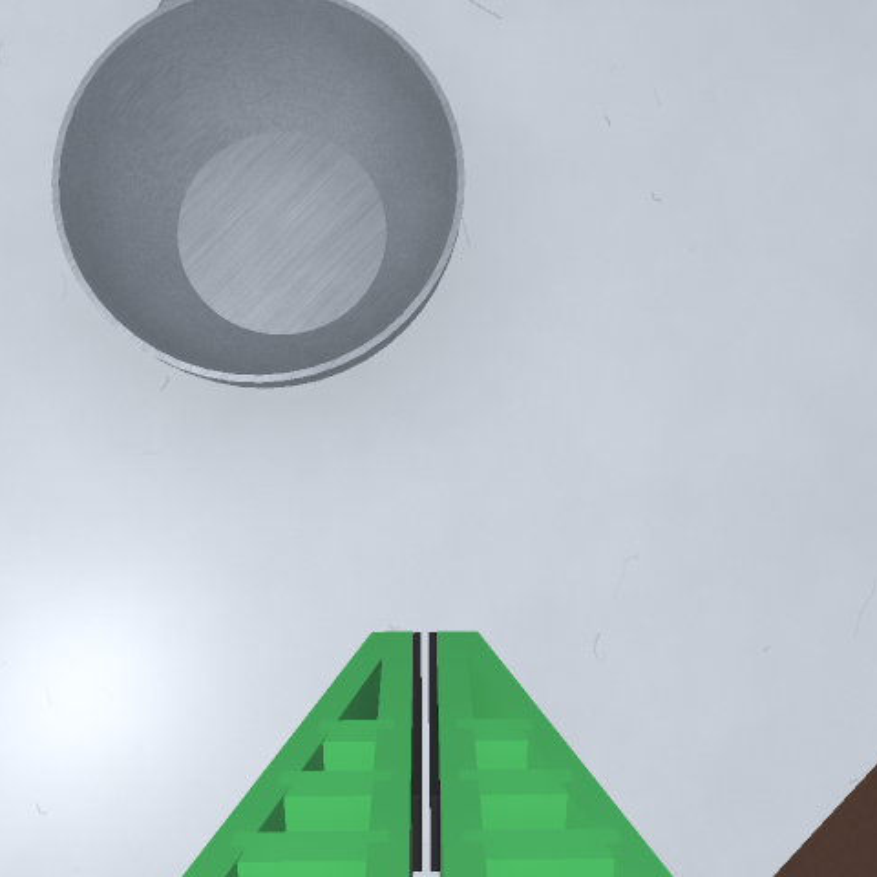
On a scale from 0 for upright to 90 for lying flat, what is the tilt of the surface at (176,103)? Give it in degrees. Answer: about 30°
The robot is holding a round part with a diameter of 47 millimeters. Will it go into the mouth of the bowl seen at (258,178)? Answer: yes
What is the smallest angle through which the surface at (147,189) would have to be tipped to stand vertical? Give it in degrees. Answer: about 38°
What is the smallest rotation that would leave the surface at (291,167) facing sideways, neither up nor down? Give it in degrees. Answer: about 90°
